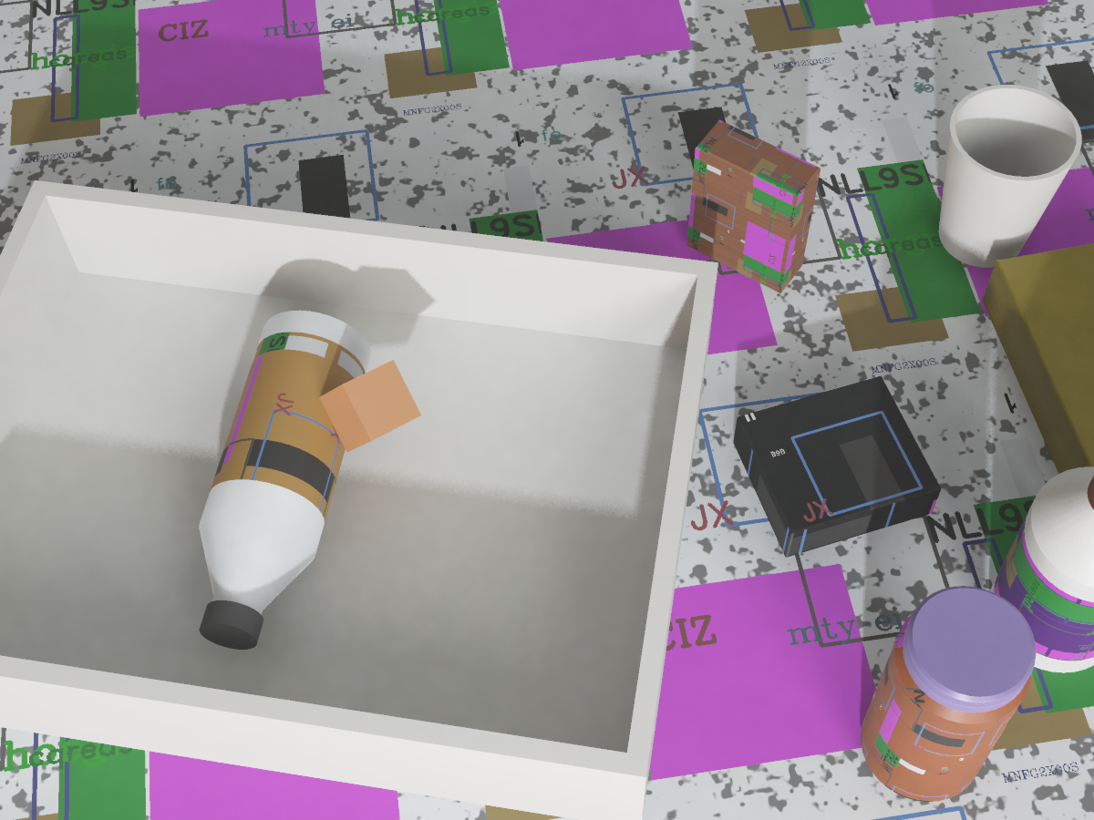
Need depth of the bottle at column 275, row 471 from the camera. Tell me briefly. Maybe 81.4 cm.
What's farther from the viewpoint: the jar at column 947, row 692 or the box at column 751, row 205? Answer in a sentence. The box is farther.
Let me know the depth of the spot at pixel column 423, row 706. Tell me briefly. Roughly 80.8 cm.
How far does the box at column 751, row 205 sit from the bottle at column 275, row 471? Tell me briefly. Roughly 31.3 cm in a straight line.
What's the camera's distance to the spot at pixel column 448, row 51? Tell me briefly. 106.9 cm or so.
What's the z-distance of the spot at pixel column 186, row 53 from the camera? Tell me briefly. 107.3 cm, roughly.
